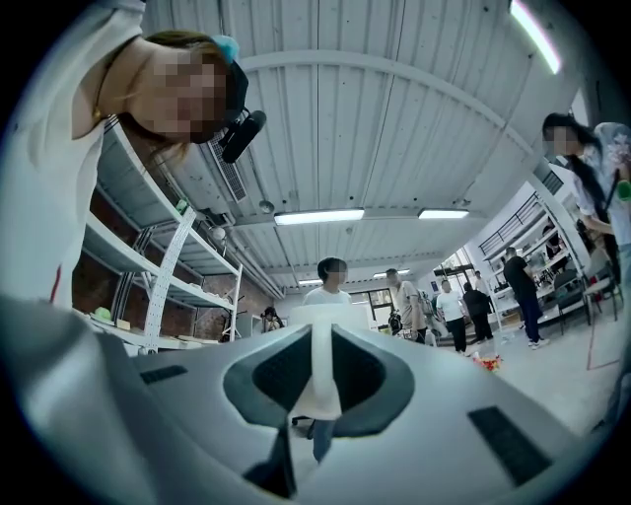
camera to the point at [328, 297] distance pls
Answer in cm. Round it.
108 centimeters
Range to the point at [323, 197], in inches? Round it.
86 inches
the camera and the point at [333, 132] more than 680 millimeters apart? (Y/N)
Y
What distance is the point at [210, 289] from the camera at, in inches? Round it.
79 inches
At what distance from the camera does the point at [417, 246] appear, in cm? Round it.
371 centimeters
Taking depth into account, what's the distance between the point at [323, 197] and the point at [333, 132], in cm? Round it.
94 centimeters
